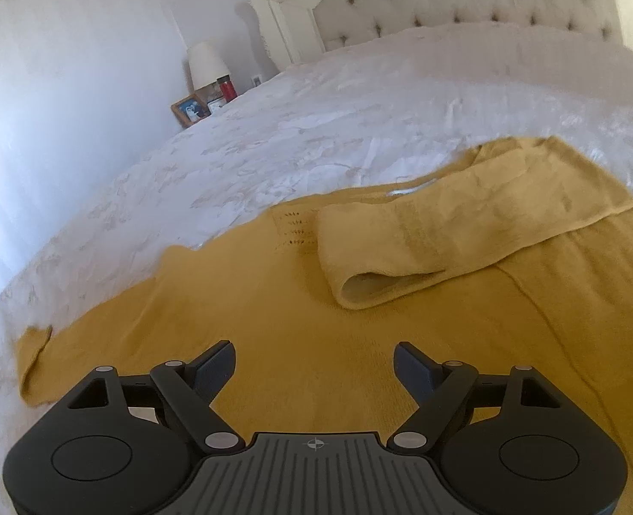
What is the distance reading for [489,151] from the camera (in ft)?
0.890

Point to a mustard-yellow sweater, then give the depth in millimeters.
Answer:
[275,322], 188 millimeters

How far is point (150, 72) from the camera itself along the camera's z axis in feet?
3.696

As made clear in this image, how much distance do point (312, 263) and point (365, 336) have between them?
75 millimetres

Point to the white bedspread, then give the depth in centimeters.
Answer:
[297, 150], 39.8 centimeters

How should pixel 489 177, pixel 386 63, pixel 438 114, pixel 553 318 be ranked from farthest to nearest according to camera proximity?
1. pixel 386 63
2. pixel 438 114
3. pixel 489 177
4. pixel 553 318

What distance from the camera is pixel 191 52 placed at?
45.72 inches

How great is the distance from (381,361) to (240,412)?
7.7 centimetres

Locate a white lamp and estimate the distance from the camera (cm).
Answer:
[205,64], 117.0 cm

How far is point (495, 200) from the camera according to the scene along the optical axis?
0.215 metres

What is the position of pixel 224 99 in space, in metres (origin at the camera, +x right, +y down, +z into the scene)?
(-0.398, -0.694, 1.211)

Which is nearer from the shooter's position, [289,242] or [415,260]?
[415,260]

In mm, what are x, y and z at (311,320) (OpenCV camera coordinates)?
(-3, 37, 183)

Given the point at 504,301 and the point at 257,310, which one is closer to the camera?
the point at 504,301

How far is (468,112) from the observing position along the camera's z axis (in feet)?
1.240

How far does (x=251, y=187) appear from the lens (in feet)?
1.139

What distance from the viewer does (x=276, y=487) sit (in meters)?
0.043

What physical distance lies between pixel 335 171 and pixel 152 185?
34.1 centimetres

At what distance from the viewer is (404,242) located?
211 mm

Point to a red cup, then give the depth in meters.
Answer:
(228, 87), 1.135 meters

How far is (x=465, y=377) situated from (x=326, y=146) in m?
0.349
